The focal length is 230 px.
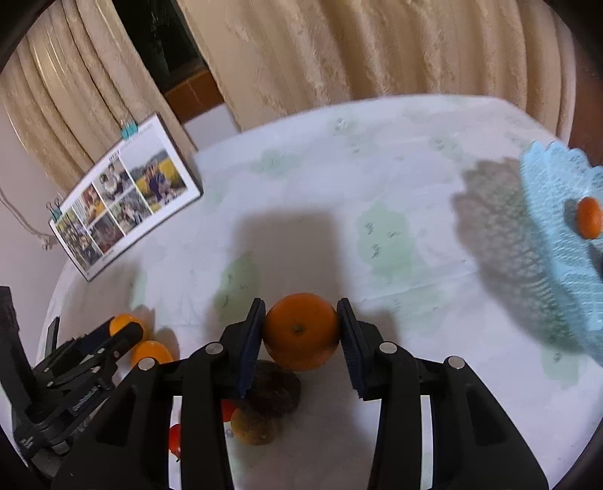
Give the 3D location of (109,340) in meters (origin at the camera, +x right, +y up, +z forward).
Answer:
(-0.151, -0.074, 0.127)

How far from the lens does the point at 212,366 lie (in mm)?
67

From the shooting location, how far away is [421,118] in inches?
10.32

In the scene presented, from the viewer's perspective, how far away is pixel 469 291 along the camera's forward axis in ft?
0.392

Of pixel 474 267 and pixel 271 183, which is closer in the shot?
pixel 474 267

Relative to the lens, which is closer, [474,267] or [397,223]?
[474,267]

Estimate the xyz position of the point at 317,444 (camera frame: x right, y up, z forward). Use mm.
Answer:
(11, -111, 95)

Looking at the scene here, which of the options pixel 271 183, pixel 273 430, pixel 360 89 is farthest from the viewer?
pixel 360 89

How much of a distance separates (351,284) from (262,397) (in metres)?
0.092

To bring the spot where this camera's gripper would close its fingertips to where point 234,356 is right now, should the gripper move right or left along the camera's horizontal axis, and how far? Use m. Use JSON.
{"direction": "left", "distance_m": 0.024}

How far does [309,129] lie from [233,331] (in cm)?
30.8

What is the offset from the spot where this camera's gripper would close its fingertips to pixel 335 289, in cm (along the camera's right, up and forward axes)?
(2.4, 0.8, 2.7)

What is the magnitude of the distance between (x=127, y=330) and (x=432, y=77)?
69.2 cm

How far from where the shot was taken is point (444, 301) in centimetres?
12.3

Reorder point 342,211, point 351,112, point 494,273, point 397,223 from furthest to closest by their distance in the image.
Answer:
point 351,112 > point 342,211 > point 397,223 > point 494,273

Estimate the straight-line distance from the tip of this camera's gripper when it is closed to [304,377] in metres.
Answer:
0.042

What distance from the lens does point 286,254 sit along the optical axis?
0.618ft

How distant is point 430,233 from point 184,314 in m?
0.216

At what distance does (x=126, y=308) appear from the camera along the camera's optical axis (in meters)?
0.216

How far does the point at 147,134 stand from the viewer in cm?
24.1

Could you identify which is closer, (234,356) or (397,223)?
(234,356)

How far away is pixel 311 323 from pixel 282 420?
0.072m

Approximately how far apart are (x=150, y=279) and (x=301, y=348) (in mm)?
220

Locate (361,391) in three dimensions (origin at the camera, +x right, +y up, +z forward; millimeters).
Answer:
(21, -48, 64)

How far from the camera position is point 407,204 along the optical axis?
0.180 meters

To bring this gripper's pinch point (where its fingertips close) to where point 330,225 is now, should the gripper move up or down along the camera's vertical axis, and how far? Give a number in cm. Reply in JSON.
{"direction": "up", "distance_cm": 5.5}

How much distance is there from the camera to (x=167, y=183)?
0.921ft
